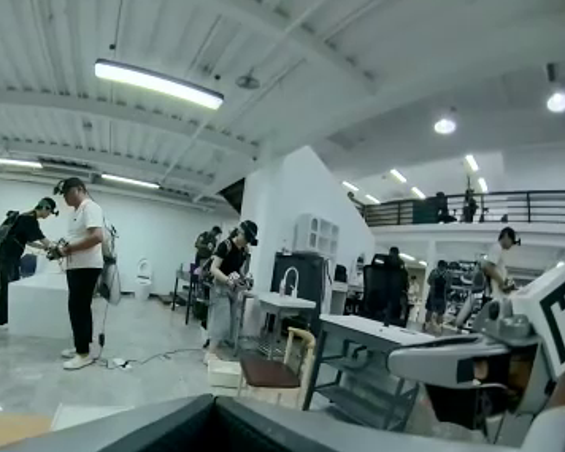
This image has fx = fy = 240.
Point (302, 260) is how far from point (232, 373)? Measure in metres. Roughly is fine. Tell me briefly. The estimated distance from point (302, 260) to point (232, 373) is 1.57 metres.
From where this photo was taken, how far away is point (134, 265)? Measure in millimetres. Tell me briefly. Relative to the camera, point (134, 265) sits at a depth of 4689 millimetres.
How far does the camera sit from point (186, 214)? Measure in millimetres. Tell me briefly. Point (186, 214) sits 5704 millimetres from the camera.
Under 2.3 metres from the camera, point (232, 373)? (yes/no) yes
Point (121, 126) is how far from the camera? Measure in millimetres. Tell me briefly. Point (121, 126) sits 3002 millimetres from the camera.
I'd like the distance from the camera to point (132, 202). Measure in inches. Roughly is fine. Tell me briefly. Along the camera's viewing axis, point (132, 202) is 192 inches out.
